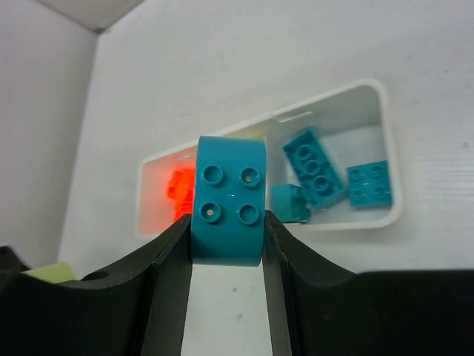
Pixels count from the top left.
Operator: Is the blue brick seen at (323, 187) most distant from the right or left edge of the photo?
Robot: Left
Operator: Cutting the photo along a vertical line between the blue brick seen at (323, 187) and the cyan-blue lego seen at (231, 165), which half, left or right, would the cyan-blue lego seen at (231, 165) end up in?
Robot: Left
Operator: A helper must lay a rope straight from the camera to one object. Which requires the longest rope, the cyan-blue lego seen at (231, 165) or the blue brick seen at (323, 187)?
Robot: The blue brick
